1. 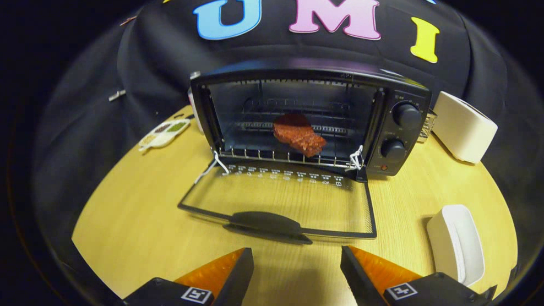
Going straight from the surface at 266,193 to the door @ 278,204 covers 3.0 centimeters.
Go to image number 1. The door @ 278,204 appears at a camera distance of 24.7 centimeters.
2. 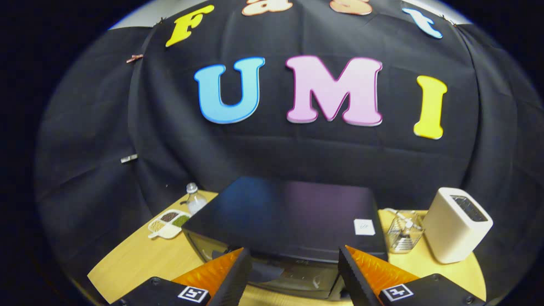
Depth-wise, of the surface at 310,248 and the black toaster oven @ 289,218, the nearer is the surface at 310,248.
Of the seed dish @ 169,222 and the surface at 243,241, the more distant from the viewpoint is the seed dish @ 169,222.
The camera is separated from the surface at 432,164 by 54.1 centimeters.
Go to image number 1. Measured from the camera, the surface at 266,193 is 26.7 centimeters away.
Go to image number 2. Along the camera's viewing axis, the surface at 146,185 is 81.2 centimeters out.
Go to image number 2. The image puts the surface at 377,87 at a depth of 54.5 centimeters.
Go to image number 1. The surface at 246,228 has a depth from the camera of 21.4 centimeters.
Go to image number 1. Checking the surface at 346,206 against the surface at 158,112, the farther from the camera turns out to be the surface at 158,112.
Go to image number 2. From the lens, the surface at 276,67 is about 62.2 centimeters away.
